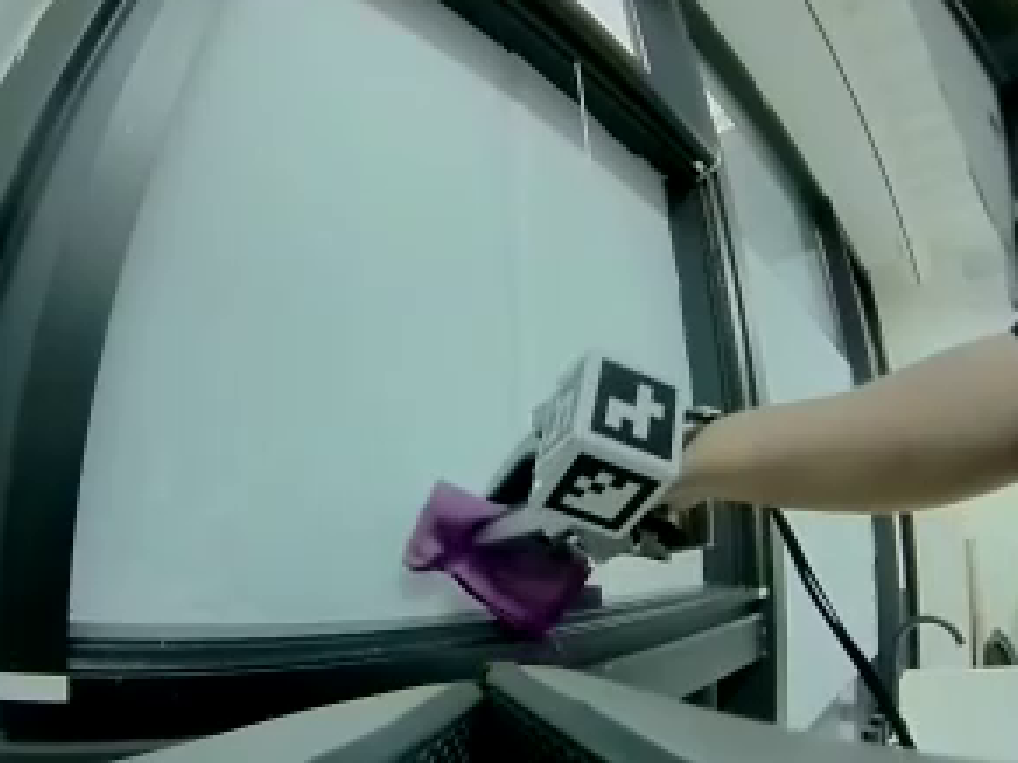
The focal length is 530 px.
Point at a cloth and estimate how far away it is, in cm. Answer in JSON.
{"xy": [491, 554], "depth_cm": 39.3}
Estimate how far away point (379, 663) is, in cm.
30.0
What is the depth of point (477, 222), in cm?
55.3
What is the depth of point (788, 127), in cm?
175.3
